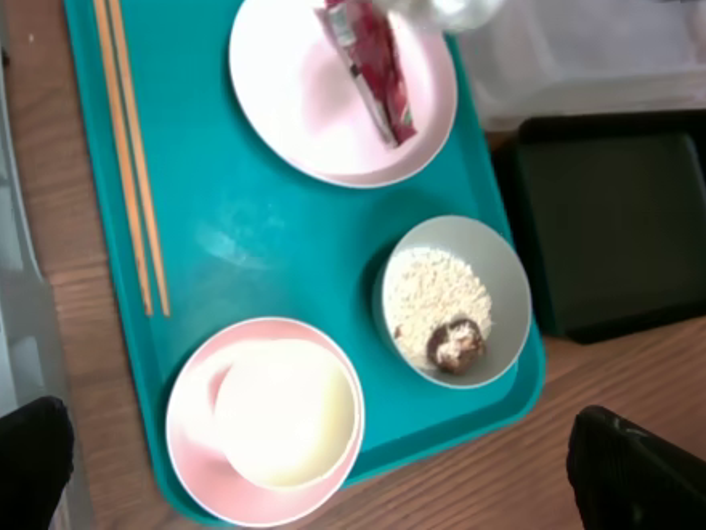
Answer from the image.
In the camera frame, which vertical direction should the end effector take to move away from the pinkish saucer @ <193, 444>: up or down?

Up.

The cup @ <281, 415> must be brought in line with the gripper. Does it move left or right in the image?

Right.

Will a move to the left bring the gripper farther from the pinkish saucer @ <193, 444>? Answer yes or no.

No.

